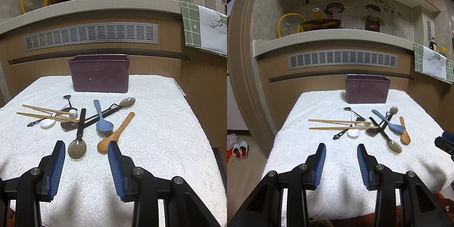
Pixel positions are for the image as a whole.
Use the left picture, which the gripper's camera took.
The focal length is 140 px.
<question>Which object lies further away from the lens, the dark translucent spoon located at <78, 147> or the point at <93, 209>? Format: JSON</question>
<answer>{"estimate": "dark translucent spoon located at <78, 147>"}</answer>
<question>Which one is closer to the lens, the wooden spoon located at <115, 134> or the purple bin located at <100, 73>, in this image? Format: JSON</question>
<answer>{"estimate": "wooden spoon"}</answer>
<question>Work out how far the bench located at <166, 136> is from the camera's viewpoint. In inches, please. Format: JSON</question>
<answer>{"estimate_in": 10.7}</answer>
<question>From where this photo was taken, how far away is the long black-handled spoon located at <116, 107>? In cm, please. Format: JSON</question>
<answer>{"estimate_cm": 36.2}</answer>
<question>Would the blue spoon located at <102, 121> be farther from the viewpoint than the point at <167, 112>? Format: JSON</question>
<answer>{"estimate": false}</answer>
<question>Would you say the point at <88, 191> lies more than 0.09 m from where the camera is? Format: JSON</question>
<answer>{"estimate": true}</answer>
